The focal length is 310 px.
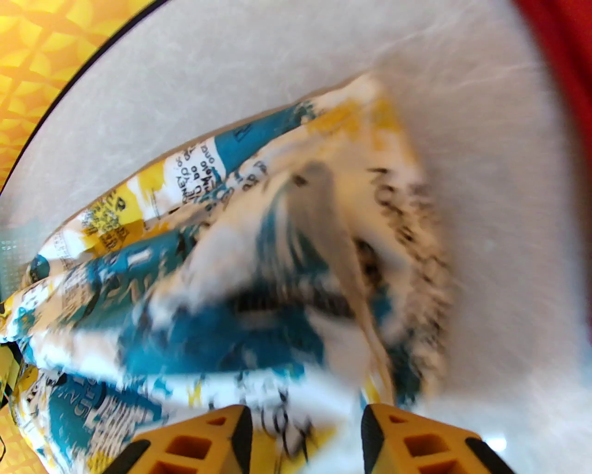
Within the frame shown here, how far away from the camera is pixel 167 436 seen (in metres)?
0.063

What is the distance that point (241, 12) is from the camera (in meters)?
0.120

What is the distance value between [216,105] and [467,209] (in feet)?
0.365

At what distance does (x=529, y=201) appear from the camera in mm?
81

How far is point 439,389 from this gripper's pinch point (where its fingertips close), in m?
0.049

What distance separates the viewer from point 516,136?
81 mm

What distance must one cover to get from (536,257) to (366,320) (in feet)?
0.212

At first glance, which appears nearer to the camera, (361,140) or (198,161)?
(361,140)

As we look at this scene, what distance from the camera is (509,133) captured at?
0.082 m

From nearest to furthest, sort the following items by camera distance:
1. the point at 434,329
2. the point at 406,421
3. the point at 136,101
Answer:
the point at 406,421
the point at 434,329
the point at 136,101

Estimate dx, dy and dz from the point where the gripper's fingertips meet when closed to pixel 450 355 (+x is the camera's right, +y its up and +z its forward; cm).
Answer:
(5.1, 1.3, 0.4)

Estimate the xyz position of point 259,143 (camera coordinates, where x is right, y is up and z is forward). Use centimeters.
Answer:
(-1.4, 4.1, 11.4)

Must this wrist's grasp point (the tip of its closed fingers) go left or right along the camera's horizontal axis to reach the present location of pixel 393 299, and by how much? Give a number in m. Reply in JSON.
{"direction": "right", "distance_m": 0.029}

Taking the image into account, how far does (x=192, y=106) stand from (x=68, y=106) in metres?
0.171

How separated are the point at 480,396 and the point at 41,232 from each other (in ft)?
1.066

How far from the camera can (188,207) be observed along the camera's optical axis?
0.128 meters

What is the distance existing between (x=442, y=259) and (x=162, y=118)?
14.4 cm

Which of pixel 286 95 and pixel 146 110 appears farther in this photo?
pixel 146 110

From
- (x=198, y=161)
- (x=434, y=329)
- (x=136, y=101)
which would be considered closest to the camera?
(x=434, y=329)

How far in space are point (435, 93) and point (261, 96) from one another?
0.069 metres

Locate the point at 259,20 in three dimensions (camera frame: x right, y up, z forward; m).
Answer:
(-0.018, 0.111, 0.116)

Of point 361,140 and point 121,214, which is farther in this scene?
point 121,214

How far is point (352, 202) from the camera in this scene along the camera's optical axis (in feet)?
0.323

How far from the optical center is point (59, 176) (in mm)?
187

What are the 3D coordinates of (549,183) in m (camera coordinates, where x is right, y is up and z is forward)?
(0.088, 0.024, 0.077)

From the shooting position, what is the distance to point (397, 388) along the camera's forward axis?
97 mm

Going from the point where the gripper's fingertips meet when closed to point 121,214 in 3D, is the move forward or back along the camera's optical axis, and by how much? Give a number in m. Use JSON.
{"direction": "forward", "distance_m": 0.052}
